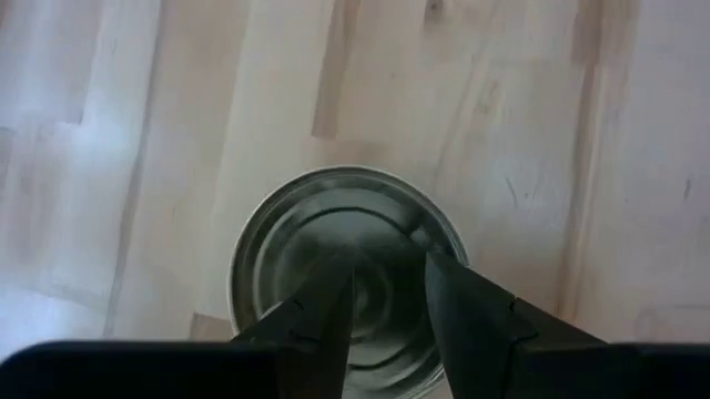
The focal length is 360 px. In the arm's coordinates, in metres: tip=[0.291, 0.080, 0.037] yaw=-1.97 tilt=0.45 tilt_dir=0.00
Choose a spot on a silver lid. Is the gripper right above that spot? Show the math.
Silver lid: pixel (345, 244)
Spot straight below the gripper: (396, 259)
Error right in the picture ≈ -0.018 m
Error up in the picture ≈ 0.005 m
Picture right, in the arm's axes = (cos(yaw), sin(yaw)) = (cos(-1.97), sin(-1.97)) = (-0.389, -0.921)
Picture up, in the arm's axes = (-sin(yaw), cos(yaw)) = (0.921, -0.389)
Move = error right × picture right + error up × picture up = -0.018 × (-0.389, -0.921) + 0.005 × (0.921, -0.389) = (0.012, 0.015) m
Target = tip + move = (0.291, 0.080) + (0.012, 0.015) = (0.303, 0.095) m
Distance to move = √(0.012² + 0.015²) = 0.019 m
Lined up (within 0.02 m)? 0.019 < 0.02, so yes
